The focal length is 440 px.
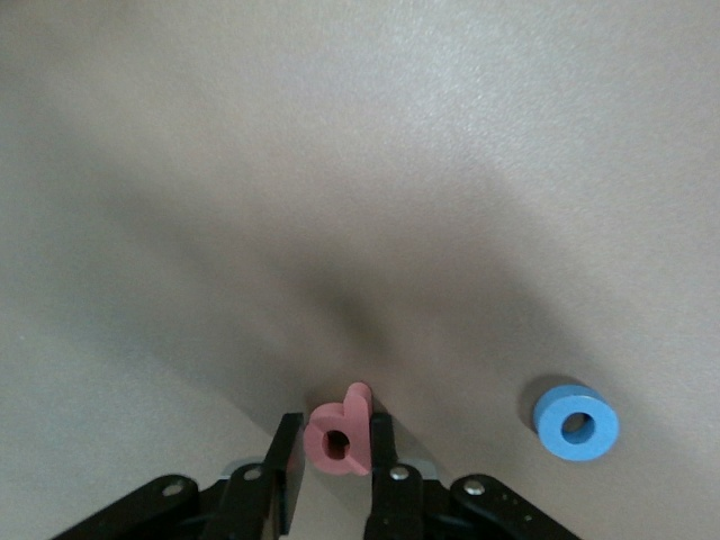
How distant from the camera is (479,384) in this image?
149 millimetres

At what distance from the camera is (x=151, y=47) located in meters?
0.137

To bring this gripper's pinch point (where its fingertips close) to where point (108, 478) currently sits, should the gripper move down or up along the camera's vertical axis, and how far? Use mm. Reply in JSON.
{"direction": "down", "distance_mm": 24}

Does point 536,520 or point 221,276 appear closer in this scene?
point 536,520

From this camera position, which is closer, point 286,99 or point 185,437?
point 286,99

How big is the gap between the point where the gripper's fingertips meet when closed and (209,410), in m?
0.050

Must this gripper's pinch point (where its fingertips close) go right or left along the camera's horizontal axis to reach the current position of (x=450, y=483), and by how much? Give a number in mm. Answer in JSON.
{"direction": "right", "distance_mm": 43}

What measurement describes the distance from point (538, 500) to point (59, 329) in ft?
0.630

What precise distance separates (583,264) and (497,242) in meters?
0.027

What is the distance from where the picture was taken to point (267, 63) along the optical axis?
133 mm

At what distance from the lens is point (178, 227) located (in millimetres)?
151

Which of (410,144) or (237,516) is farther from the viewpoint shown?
(410,144)

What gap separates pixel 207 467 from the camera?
17.4 centimetres

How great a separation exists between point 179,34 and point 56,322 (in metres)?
0.116

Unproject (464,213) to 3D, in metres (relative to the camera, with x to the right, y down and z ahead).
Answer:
(0.031, -0.019, 0.136)

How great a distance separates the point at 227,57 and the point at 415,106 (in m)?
0.060

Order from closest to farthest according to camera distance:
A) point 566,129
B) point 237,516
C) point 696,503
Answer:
point 237,516 → point 566,129 → point 696,503

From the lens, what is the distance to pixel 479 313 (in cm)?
14.3

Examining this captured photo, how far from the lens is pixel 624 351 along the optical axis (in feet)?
0.459

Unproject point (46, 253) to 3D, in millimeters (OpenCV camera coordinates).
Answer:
(-118, -8, 160)

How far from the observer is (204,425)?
16.9 cm

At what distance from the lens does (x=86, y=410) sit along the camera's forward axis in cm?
17.6

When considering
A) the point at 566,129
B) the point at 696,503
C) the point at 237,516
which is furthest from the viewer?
the point at 696,503

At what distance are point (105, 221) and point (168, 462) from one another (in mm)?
99

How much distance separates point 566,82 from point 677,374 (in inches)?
3.87

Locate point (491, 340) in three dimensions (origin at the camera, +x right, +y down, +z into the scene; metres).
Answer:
(0.042, 0.022, 0.145)

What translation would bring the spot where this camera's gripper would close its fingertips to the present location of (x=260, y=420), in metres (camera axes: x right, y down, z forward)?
(-0.029, -0.007, 0.001)
